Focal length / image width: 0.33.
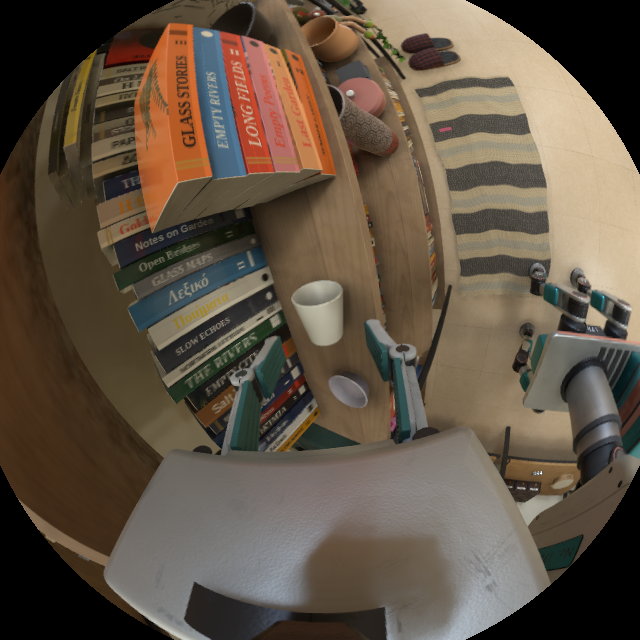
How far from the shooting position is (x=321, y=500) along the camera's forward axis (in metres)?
0.03

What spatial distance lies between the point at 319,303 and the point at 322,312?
0.06 metres

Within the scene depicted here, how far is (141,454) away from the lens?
0.688 ft

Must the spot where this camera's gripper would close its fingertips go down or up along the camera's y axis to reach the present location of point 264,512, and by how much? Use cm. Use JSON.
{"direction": "down", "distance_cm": 1.8}

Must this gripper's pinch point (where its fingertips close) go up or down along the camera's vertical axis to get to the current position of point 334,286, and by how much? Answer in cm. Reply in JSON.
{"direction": "up", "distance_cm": 6.5}

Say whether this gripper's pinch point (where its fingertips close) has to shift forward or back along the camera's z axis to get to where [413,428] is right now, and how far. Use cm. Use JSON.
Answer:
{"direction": "back", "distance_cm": 10.2}

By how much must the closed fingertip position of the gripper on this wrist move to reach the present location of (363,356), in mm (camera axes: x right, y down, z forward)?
(57, 26, 115)

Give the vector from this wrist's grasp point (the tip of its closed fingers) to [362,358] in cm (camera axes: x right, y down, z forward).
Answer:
(5.7, 3.0, 11.8)

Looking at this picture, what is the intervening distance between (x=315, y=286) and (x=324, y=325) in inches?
2.26

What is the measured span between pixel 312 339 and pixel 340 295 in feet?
0.23

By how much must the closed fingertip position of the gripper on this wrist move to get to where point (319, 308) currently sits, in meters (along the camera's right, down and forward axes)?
(-0.003, -0.036, 0.047)

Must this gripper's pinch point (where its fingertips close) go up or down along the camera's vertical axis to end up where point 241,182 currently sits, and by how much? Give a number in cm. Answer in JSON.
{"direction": "up", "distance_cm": 12.3}

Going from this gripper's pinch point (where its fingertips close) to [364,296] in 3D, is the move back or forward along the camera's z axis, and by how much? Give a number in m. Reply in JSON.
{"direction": "forward", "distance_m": 0.067}

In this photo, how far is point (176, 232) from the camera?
199 mm

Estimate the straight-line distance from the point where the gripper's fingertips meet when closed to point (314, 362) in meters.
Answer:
0.20

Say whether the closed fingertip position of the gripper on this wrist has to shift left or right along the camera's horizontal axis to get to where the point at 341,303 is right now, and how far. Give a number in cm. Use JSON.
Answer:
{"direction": "right", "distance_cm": 2.1}

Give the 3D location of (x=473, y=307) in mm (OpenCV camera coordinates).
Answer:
(813, -66, 917)

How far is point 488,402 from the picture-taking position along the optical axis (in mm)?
1064

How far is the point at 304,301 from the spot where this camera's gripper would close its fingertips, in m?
0.11

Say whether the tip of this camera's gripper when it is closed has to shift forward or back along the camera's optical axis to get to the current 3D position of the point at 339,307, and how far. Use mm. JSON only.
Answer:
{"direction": "forward", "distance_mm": 62}
